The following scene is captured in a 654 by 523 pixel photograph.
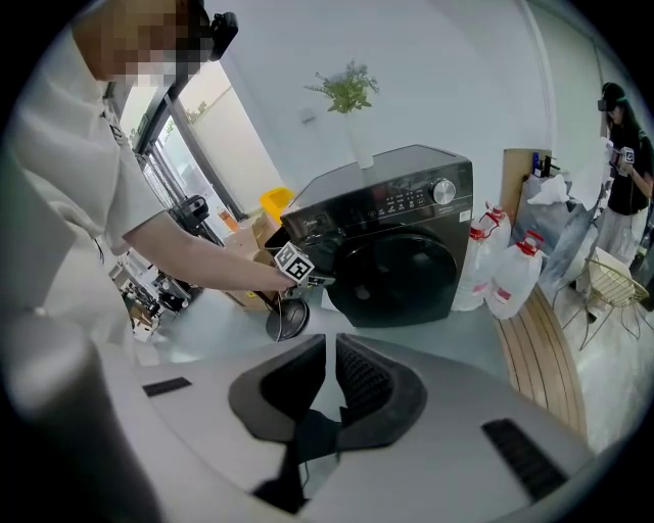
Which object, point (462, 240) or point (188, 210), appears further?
point (188, 210)

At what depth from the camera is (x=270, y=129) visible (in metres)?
0.830

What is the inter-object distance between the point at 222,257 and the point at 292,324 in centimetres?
97.0

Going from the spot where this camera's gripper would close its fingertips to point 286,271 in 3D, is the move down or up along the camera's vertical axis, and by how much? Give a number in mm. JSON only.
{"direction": "up", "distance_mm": 30}

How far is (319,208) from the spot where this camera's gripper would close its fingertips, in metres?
0.381

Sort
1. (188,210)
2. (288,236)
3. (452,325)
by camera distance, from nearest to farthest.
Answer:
(188,210)
(452,325)
(288,236)

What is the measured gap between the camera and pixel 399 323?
0.830 m

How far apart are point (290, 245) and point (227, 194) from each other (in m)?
1.760

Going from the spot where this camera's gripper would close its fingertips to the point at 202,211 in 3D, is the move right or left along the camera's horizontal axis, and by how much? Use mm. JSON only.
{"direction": "left", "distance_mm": 659}

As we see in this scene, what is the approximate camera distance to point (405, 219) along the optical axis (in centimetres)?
39.5

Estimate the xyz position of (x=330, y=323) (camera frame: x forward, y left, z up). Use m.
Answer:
(1.085, -0.003, -0.445)

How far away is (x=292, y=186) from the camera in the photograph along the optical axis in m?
1.104

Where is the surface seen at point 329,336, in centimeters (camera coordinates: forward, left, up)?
(101.4, 0.4, -51.6)

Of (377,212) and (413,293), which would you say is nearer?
(377,212)

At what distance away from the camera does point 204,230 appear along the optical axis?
2.331 ft

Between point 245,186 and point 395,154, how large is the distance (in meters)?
1.547

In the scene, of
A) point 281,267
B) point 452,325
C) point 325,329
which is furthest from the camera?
point 325,329

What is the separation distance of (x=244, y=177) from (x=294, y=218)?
4.673 ft

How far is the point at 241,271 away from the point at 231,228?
1.488 metres

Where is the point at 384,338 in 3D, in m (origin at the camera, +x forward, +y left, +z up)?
(0.856, -0.330, -0.463)

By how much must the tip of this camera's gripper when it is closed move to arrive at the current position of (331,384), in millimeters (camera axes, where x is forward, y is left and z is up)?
(671, -15, -671)

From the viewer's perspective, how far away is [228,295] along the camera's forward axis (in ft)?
4.421

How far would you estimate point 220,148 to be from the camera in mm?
1192

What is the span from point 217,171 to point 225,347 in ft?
6.288

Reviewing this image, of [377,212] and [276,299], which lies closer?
[377,212]

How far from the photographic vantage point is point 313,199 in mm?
465

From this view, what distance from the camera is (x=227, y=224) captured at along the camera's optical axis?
148.0 cm
